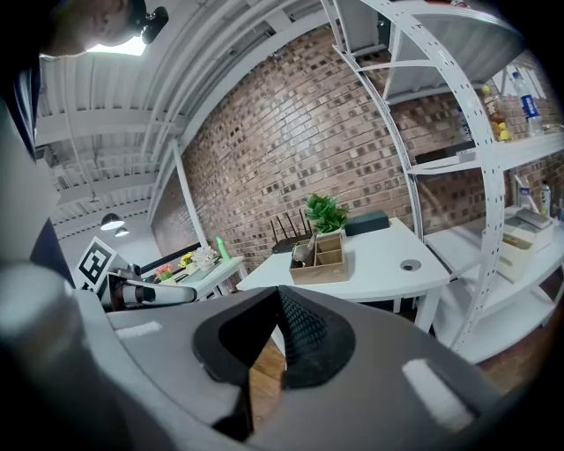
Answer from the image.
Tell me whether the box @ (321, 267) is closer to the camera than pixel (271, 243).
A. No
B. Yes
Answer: B.
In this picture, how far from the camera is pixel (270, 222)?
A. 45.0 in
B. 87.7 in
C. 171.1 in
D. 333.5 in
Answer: A.
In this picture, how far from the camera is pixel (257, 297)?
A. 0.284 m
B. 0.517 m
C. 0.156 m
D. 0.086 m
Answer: D.
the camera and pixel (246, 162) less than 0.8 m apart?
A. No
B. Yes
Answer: A.
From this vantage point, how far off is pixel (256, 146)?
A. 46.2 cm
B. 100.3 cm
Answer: B.
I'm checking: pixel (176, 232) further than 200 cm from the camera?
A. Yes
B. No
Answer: A.
